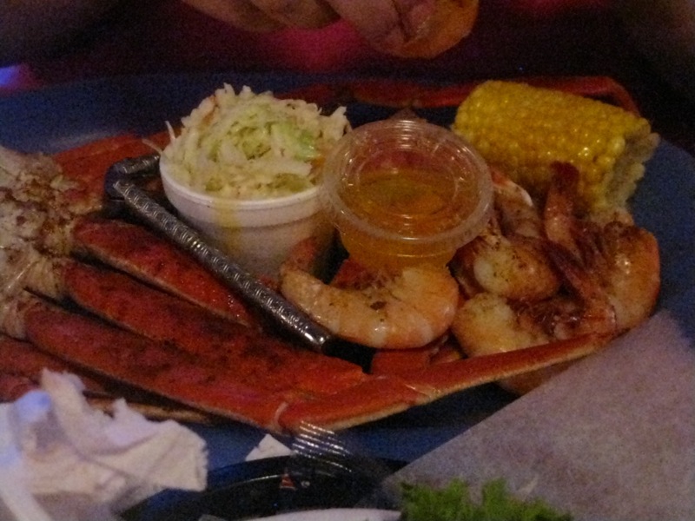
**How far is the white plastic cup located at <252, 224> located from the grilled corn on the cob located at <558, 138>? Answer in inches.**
5.2

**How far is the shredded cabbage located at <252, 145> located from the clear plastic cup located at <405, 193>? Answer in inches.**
2.5

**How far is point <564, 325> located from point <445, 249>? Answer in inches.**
2.1

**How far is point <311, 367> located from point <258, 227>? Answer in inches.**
2.7

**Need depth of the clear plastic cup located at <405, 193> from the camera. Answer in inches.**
17.1

